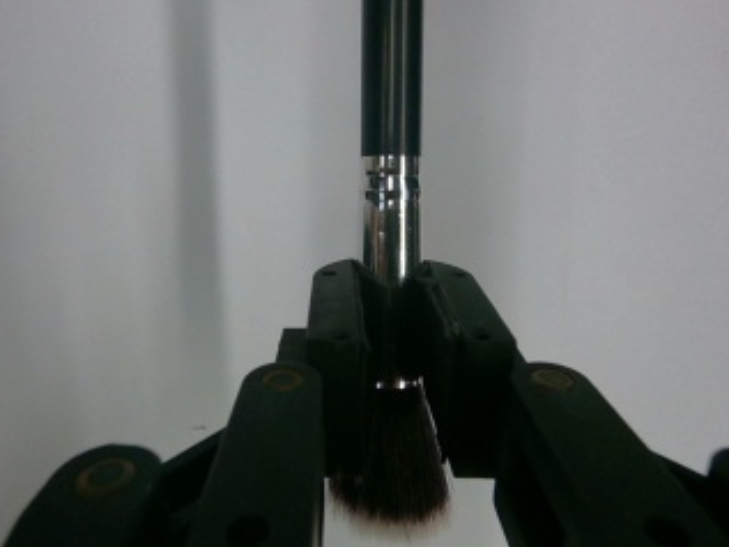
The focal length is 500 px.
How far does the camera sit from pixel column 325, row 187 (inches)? It's about 7.1 in away.
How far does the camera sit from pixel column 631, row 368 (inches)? It's about 9.3 in away.
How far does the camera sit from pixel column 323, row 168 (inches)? It's about 7.1 in away.
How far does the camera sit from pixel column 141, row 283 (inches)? It's about 6.7 in away.
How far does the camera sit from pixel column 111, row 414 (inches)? It's about 6.9 in away.
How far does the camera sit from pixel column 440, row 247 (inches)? It's about 7.8 in away.
